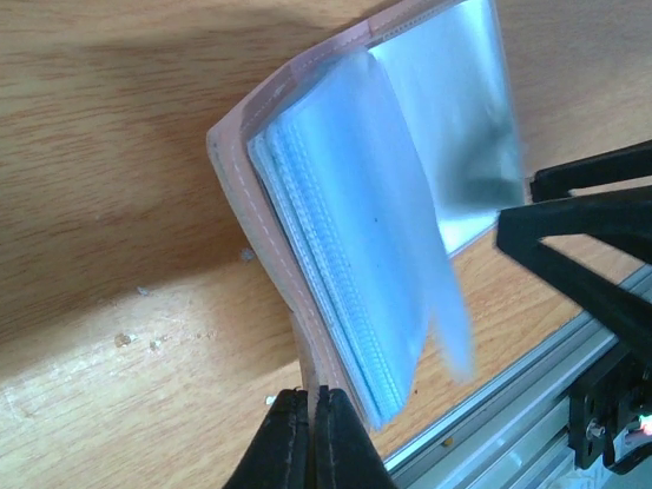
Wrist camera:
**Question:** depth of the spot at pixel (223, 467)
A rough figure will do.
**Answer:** 15 cm.

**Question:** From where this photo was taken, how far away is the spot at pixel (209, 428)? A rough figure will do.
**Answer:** 15 cm.

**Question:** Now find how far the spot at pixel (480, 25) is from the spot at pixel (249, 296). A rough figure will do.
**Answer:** 14 cm.

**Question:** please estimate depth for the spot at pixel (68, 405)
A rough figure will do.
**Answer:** 12 cm.

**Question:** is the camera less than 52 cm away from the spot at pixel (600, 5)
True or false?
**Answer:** True.

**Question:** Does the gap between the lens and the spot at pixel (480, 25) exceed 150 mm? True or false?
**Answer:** True.

